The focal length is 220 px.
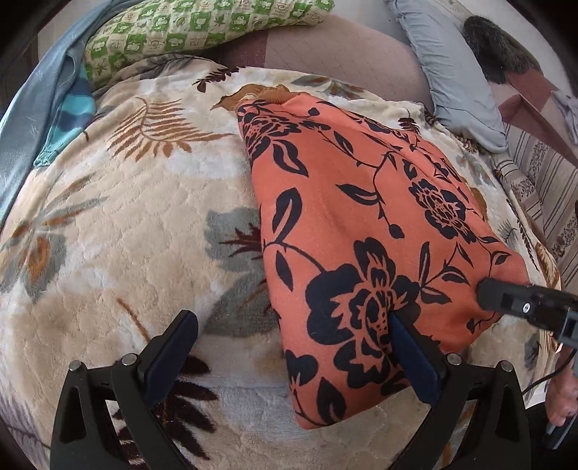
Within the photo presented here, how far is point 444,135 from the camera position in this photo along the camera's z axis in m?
0.39

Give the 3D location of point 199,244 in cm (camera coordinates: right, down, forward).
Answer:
(-6.0, -0.2, 14.3)

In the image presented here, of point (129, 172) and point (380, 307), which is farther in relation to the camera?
point (129, 172)

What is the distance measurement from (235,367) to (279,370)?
0.95 inches

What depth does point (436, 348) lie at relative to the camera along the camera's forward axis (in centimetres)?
6.9

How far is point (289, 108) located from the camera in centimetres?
19.2

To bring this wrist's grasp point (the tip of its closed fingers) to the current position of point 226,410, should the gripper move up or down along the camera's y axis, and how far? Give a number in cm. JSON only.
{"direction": "down", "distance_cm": 5.0}

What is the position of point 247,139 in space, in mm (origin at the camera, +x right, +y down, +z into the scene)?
(-32, -87, 160)

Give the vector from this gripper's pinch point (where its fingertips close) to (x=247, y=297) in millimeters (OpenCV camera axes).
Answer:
(-25, -5, 1)

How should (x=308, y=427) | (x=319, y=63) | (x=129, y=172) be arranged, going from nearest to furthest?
(x=308, y=427) < (x=129, y=172) < (x=319, y=63)

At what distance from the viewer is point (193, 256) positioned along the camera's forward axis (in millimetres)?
137

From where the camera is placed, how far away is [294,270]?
0.10 m

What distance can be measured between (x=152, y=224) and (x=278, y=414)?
14.9 centimetres

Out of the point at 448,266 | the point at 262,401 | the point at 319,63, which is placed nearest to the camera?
the point at 262,401

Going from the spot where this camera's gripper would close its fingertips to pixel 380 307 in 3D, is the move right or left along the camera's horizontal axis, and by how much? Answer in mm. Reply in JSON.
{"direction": "right", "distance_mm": 44}

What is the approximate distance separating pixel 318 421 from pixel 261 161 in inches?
5.76

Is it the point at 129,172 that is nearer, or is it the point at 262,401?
the point at 262,401

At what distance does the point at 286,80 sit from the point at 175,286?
0.41 metres

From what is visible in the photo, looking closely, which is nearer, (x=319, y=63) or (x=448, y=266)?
(x=448, y=266)

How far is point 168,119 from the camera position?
0.21 m

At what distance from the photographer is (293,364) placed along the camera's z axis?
8.6 cm

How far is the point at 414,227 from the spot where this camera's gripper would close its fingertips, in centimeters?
10.0

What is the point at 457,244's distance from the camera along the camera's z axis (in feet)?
0.44

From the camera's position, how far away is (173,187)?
0.16 metres

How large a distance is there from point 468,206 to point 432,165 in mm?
57

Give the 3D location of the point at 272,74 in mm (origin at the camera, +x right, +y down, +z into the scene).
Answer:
(-31, -332, 328)

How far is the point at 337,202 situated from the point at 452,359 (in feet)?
0.31
